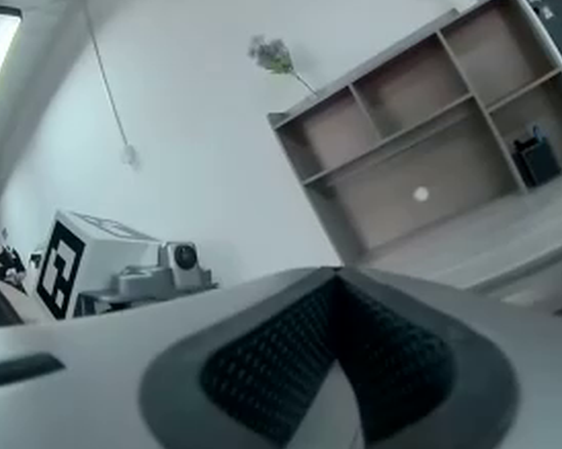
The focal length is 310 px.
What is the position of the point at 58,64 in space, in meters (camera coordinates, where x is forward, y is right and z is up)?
(1.690, -1.507, 0.910)

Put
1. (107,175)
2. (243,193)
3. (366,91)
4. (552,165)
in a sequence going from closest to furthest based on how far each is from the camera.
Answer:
(552,165) < (366,91) < (243,193) < (107,175)

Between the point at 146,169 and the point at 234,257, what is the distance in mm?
601

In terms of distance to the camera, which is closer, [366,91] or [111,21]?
[366,91]

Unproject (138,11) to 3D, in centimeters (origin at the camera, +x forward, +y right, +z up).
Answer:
(122.1, -73.4, 95.3)

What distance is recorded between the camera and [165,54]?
120.5 cm

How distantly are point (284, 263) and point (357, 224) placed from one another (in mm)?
347

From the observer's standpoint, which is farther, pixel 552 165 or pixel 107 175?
pixel 107 175

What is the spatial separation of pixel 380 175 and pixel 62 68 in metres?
2.04

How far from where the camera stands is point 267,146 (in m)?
1.10

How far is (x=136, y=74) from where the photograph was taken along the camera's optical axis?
133.2 centimetres

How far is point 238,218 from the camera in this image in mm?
1267

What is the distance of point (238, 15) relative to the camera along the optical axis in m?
0.98

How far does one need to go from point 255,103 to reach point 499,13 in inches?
33.80

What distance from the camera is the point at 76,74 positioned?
1.60 m

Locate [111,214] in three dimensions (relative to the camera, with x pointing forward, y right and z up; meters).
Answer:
(1.724, -0.941, 0.016)

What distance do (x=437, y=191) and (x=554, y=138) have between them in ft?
1.24

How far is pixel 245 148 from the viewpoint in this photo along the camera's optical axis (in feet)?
3.76

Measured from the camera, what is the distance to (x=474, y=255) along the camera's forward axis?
60.0 cm

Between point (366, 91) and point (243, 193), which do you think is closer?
point (366, 91)

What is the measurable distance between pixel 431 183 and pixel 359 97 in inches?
13.47

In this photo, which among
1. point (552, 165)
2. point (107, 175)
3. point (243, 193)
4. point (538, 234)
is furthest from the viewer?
point (107, 175)

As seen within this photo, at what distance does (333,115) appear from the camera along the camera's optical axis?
3.036 feet
